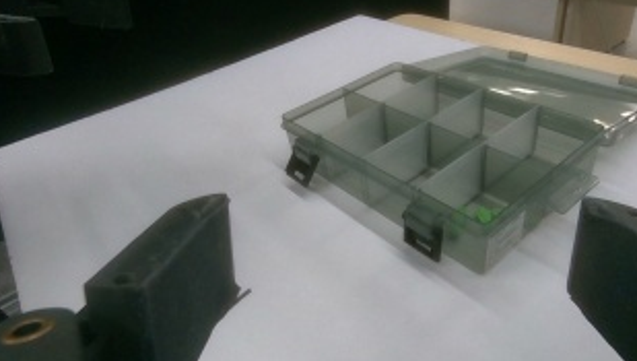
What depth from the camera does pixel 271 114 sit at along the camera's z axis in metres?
0.456

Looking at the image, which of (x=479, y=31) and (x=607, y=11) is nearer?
(x=479, y=31)

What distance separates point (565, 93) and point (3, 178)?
51.8 cm

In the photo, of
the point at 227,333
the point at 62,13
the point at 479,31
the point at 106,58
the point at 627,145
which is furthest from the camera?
the point at 106,58

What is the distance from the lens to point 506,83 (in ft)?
1.386

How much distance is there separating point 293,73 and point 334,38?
119mm

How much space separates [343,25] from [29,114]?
55.8cm

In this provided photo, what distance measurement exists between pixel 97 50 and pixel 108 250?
0.629 meters

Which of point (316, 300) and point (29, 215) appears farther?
point (29, 215)

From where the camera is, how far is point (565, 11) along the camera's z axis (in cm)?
157.9

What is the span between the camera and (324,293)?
259 millimetres

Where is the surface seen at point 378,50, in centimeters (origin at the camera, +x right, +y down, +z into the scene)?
(7.6, -16.1, 55.5)

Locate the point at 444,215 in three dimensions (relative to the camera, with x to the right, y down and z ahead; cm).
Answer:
(6.9, 1.9, 23.9)

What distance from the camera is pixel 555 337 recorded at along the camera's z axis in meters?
0.210

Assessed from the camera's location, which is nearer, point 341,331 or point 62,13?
point 341,331

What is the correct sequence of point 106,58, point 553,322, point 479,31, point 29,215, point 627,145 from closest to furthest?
point 553,322 < point 627,145 < point 29,215 < point 479,31 < point 106,58

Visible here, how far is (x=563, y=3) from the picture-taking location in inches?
61.82

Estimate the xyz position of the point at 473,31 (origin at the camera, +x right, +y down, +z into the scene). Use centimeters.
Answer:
(21.7, -20.8, 61.2)

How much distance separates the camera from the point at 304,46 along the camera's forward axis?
607mm

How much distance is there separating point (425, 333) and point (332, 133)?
159 mm

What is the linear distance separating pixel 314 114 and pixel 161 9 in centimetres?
63.7

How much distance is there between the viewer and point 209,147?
422mm

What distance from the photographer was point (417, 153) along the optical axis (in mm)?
319
